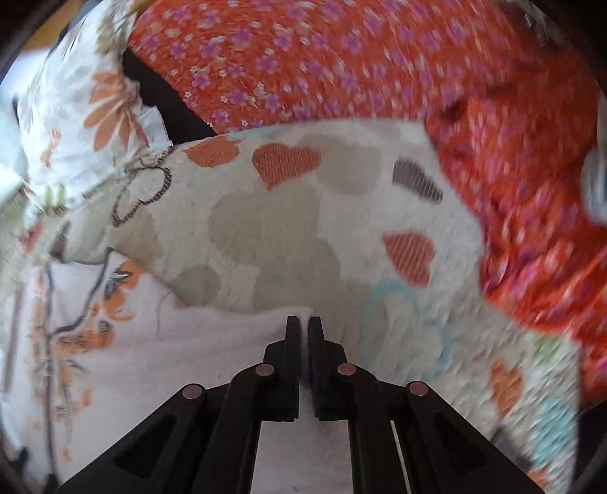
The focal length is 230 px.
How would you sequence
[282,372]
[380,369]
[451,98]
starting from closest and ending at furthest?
[282,372], [380,369], [451,98]

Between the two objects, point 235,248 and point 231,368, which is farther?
point 235,248

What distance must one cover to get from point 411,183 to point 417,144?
116mm

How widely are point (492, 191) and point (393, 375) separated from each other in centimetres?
26.6

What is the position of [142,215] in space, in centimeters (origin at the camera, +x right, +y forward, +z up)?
(-19.4, 23.7, 5.7)

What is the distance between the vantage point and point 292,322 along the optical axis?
0.12m

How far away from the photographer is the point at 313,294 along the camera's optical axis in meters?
0.19

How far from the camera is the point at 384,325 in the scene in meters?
0.18

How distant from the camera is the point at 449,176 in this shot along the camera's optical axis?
0.27 m

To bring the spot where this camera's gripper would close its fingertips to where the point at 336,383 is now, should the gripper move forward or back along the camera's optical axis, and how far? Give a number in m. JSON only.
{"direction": "back", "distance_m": 0.057}

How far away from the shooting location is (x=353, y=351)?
169 millimetres

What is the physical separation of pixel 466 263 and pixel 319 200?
0.573ft

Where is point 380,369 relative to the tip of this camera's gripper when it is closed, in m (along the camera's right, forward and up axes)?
(0.062, 0.031, -0.047)

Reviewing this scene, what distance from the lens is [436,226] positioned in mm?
226

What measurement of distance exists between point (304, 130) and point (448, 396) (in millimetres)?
377

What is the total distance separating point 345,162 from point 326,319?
196mm

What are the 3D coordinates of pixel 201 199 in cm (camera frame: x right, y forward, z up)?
(-11.2, 24.4, 7.1)

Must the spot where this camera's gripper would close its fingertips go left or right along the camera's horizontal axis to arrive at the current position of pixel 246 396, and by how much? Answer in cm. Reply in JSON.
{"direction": "left", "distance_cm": 1.7}

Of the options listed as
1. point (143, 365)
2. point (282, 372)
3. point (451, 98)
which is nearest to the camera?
point (282, 372)

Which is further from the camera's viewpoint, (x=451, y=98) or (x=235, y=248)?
(x=451, y=98)

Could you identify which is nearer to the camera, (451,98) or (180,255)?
(180,255)

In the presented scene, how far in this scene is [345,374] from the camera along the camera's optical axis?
0.07m

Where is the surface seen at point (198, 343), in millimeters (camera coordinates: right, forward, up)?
(-69, 143, -56)

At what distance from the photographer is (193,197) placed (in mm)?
246

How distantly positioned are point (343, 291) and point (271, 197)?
0.408ft

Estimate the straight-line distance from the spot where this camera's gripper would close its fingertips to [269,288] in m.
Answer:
0.07

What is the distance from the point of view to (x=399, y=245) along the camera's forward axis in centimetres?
21.5
